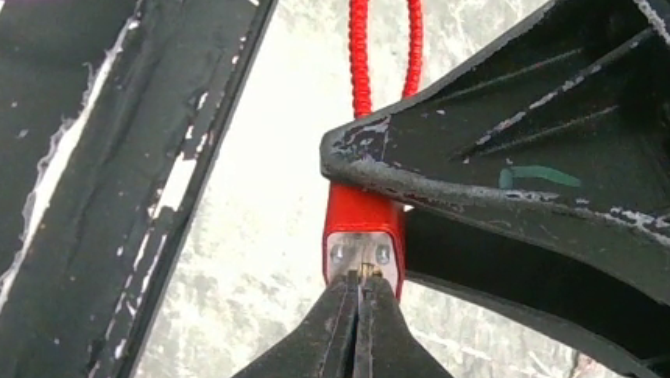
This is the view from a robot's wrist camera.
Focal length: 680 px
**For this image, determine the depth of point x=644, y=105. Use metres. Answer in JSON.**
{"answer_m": 0.135}

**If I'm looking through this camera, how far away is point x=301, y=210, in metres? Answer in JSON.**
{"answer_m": 0.410}

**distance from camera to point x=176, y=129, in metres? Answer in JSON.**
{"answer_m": 0.386}

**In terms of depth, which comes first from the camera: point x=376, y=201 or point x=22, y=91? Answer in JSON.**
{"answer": "point x=376, y=201"}

